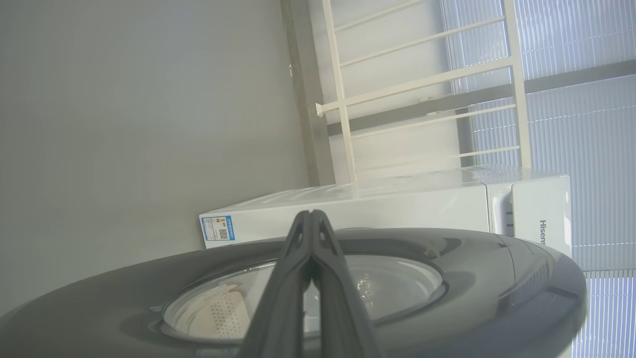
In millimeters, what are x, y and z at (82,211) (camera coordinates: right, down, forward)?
(-418, 65, 419)

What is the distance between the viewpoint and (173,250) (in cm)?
56.0

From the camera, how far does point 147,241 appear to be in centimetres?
51.4

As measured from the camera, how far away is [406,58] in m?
1.104

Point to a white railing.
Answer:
[422, 84]

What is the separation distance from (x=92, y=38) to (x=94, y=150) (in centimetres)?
22.9

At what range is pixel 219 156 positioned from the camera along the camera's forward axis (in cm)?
71.7

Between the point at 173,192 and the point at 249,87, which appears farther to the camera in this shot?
the point at 249,87

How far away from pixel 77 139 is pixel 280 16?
3.207ft

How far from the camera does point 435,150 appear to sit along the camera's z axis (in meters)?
1.154

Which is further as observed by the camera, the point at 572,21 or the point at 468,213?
the point at 572,21

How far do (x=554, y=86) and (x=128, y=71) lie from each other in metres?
1.503

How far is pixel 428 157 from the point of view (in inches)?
45.86

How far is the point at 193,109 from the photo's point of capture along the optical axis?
653 millimetres

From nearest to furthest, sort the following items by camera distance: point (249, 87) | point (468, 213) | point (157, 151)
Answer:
point (468, 213), point (157, 151), point (249, 87)

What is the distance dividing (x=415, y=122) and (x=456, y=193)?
826 mm

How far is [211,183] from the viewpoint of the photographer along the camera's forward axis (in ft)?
2.229

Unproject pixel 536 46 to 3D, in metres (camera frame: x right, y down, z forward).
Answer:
(0.927, -0.541, 0.967)
